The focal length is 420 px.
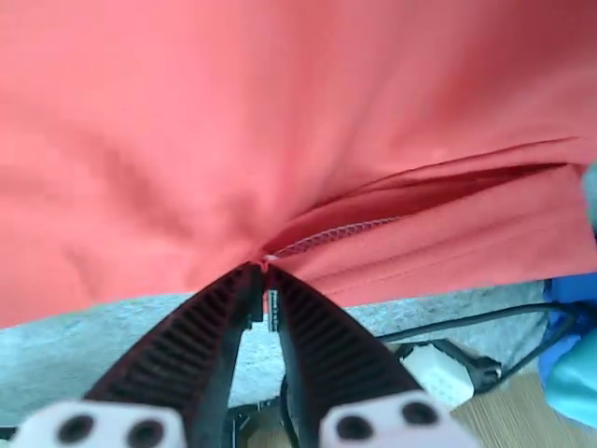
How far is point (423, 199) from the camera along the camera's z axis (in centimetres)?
15.4

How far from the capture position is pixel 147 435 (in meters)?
0.073

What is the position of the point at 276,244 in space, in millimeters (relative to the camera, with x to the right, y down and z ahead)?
(-6, 9, 156)

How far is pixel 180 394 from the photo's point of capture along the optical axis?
0.082m

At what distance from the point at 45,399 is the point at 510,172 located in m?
0.258

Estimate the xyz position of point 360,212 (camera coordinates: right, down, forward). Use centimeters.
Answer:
(2.4, -0.3, 15.2)

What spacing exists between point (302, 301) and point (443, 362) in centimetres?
15.2

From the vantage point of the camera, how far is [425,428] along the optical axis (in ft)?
0.239

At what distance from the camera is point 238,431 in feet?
0.925

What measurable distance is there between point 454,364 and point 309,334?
0.546ft

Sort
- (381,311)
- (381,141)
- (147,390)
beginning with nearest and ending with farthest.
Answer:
(147,390), (381,141), (381,311)

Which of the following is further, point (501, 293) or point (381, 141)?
point (501, 293)

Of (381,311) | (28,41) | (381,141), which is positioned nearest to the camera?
(28,41)

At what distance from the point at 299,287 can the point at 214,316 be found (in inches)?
1.05

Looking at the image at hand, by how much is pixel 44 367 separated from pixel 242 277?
0.150 meters

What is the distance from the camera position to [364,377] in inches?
3.41

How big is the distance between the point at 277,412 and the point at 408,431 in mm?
225

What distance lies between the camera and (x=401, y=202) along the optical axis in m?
0.153

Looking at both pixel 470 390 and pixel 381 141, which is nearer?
pixel 381 141

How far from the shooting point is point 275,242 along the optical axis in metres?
0.156

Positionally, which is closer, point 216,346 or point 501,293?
point 216,346

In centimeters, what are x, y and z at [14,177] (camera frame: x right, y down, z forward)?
(-8.6, -1.3, 13.2)

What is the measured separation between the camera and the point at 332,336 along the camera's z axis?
0.326 feet
